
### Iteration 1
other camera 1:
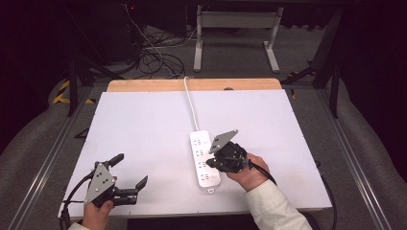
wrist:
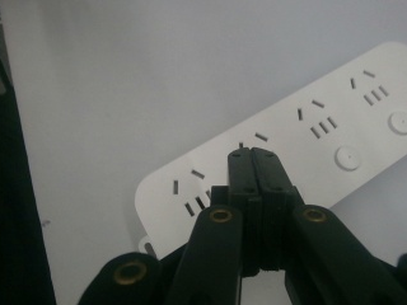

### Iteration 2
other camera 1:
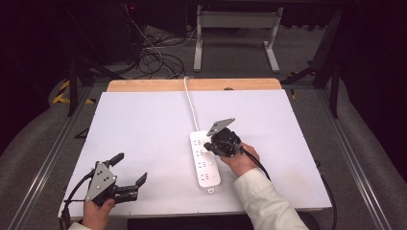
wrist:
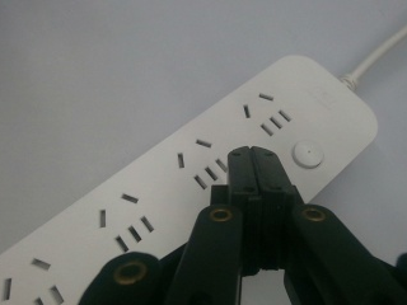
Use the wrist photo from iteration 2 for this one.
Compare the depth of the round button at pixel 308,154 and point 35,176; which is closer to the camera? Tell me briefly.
The round button at pixel 308,154, I think.
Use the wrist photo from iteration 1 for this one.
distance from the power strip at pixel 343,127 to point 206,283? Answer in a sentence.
I get 14.1cm.
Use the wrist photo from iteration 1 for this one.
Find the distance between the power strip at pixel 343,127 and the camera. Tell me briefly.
About 15.8cm.
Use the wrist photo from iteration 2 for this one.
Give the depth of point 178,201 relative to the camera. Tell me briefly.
Close to 12.4cm.
